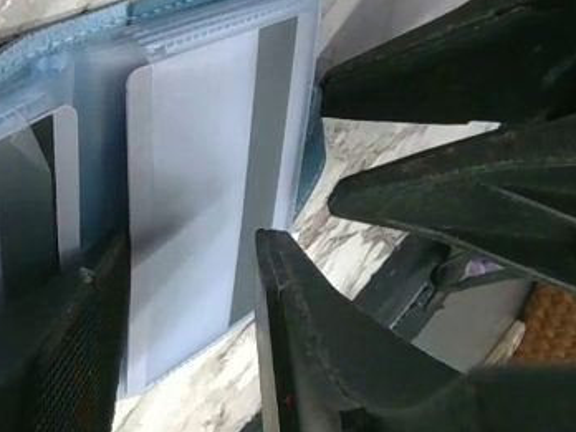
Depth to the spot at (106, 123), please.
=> Looks like 5.0 in.
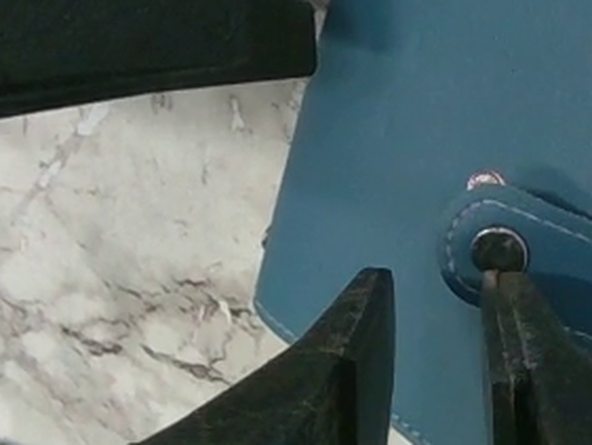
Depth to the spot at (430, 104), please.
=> Looks like 6.5 in.
